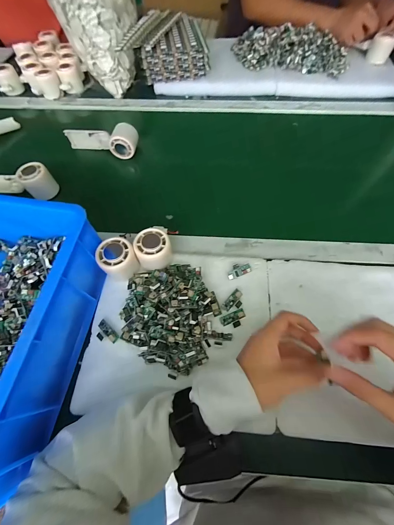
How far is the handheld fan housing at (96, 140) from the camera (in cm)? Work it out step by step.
Opposite edges: (64, 130), (137, 146)
Actual size ~ 17.2 cm
Apparent size = sqrt((137 - 64)**2 + (146 - 130)**2) = 75 px
Focal length ~ 230 px
Depth = focal length * actual size / apparent size = 230 * 17.2 / 75 = 52.7 cm
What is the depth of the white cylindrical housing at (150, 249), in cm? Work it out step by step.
Opposite edges: (152, 227), (152, 270)
Actual size ~ 6.9 cm
Apparent size = 270 - 227 = 43 px
Depth = focal length * actual size / apparent size = 230 * 6.9 / 43 = 36.9 cm
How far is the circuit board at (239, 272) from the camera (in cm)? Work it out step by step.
Opposite edges: (227, 275), (250, 265)
Actual size ~ 4.2 cm
Apparent size = sqrt((250 - 227)**2 + (275 - 265)**2) = 25 px
Depth = focal length * actual size / apparent size = 230 * 4.2 / 25 = 38.6 cm
